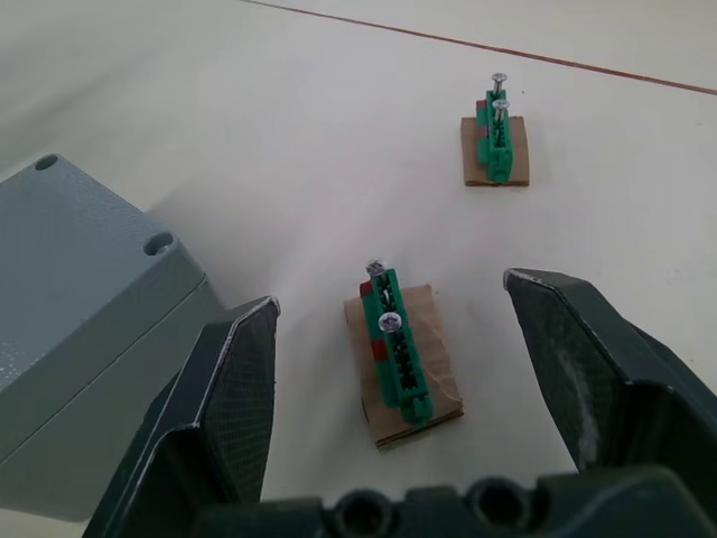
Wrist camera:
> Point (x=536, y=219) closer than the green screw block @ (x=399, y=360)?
No.
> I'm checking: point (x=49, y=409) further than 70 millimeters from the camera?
Yes.
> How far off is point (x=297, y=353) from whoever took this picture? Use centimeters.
Around 14.2 centimeters.
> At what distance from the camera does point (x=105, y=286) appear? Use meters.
0.096 meters from the camera.
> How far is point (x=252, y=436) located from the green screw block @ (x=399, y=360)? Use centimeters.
5.3 centimeters or so.
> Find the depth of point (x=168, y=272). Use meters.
Depth: 0.104 meters.
